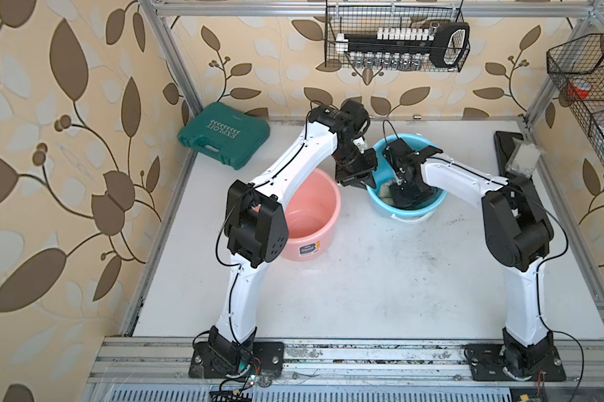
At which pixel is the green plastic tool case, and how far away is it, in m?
(232, 134), 1.116 m
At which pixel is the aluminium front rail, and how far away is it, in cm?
(117, 363), 76.1 cm
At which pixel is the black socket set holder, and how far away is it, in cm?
(385, 47), 85.7 cm
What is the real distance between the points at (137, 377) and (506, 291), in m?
0.779
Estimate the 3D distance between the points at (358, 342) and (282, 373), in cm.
17.6
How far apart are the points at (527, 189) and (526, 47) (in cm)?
67.0
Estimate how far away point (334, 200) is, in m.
0.815
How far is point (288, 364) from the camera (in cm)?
75.4
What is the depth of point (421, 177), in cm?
72.3
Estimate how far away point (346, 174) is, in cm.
79.2
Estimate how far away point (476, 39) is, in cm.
102.0
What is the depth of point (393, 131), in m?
0.881
